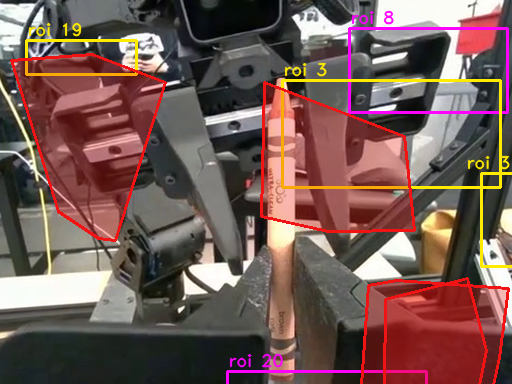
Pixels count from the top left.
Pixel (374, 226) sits 37.9 centimeters from the camera.
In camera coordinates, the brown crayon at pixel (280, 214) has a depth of 10.2 centimeters.
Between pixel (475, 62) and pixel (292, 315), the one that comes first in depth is pixel (292, 315).
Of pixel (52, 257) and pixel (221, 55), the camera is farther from pixel (52, 257).
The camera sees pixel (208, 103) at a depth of 16.5 centimeters.
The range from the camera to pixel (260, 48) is 16.2 centimeters.
